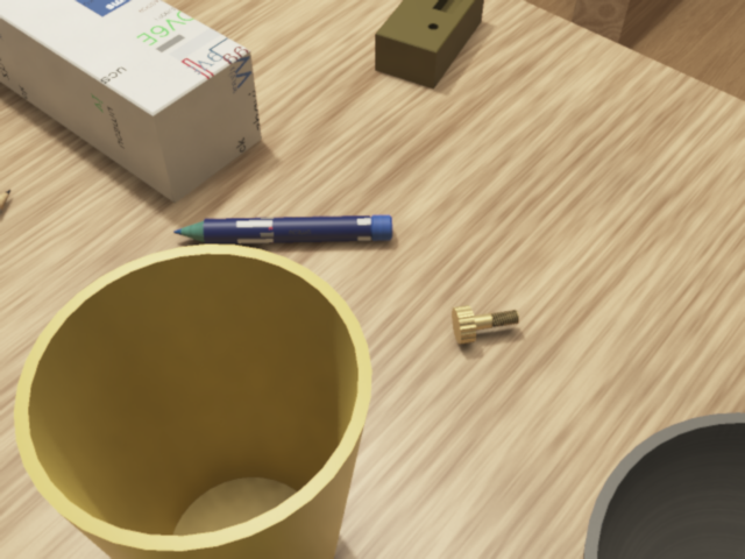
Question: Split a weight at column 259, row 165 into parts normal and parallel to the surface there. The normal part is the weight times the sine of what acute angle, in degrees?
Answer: Around 90 degrees.

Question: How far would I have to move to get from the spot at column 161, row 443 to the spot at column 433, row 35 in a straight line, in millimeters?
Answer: Around 250 mm.

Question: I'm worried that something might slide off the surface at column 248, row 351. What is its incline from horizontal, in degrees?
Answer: Around 83 degrees.

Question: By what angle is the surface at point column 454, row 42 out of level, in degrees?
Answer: Around 90 degrees.

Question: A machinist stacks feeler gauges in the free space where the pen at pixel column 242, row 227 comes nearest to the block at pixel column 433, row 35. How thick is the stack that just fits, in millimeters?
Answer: Around 95 mm.

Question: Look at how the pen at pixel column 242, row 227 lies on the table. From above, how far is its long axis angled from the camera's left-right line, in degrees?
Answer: Around 2 degrees.

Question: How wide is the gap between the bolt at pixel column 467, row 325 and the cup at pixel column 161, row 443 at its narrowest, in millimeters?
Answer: Around 79 mm.

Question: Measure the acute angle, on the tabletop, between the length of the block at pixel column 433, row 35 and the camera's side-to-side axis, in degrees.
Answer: Around 63 degrees.

